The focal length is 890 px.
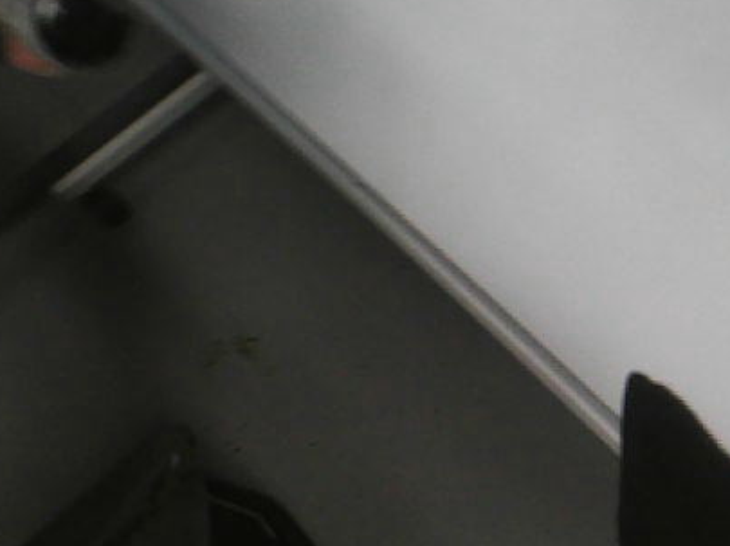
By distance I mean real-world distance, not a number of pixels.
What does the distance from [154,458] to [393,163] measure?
382 mm

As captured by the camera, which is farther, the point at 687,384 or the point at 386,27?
the point at 386,27

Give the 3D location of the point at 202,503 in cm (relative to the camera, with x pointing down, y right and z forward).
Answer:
(2.8, -2.0, 11.2)

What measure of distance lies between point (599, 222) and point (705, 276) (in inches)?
2.07

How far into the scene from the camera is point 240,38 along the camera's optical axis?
0.53 metres

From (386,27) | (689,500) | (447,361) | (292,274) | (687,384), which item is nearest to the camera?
(689,500)

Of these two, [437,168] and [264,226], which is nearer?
[437,168]

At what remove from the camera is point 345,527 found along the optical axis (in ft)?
3.48

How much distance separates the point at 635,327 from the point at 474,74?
0.14m

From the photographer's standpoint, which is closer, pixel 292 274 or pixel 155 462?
pixel 155 462

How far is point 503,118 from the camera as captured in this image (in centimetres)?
40.5

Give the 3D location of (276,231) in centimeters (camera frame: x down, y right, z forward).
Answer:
(-5.8, -12.3, 123.9)

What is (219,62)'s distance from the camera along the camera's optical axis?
0.55 m

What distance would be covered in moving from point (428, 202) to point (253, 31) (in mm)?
152

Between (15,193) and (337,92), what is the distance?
2.899 feet

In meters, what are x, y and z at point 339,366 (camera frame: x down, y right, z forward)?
(0.120, -0.032, 1.148)

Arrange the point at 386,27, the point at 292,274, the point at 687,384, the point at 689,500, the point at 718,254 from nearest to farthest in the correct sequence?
the point at 689,500 → the point at 718,254 → the point at 687,384 → the point at 386,27 → the point at 292,274

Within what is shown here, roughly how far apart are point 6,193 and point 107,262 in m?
0.16

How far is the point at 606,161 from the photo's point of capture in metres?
0.37

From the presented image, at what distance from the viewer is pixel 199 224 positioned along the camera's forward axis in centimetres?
126.2

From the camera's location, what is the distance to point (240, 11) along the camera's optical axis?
52.0 centimetres

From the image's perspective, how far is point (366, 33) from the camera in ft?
1.48

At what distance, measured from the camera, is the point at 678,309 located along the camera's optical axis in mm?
369
